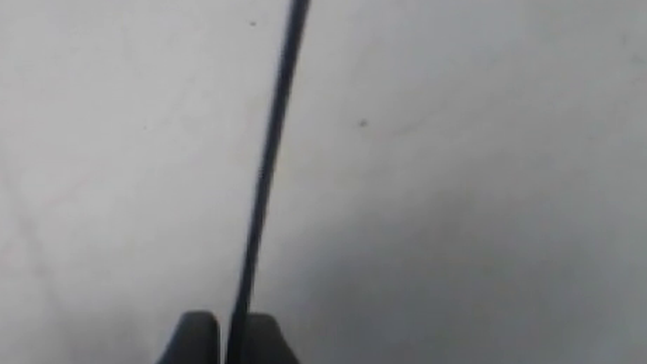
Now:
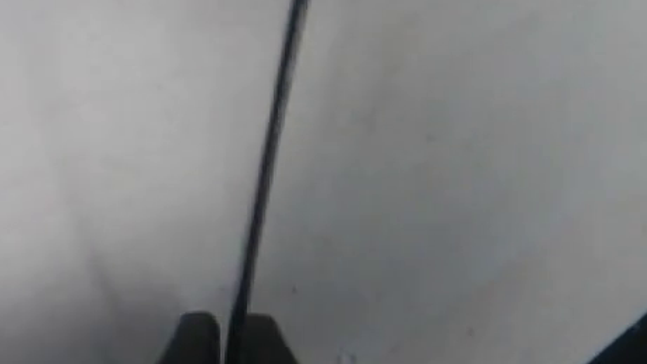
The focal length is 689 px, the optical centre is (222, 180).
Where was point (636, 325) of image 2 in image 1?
out of view
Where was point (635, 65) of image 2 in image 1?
out of view
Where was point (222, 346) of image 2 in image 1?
on the gripper
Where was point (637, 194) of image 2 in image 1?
out of view
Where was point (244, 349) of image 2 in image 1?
on the gripper
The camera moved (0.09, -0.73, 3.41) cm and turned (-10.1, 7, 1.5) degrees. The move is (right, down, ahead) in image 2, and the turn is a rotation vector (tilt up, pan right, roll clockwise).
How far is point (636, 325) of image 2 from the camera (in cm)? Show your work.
In image 1: out of view, so can't triangulate
Depth ≈ 19.9 cm
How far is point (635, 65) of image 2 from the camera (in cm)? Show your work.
In image 1: out of view, so can't triangulate
Depth ≈ 18.4 cm
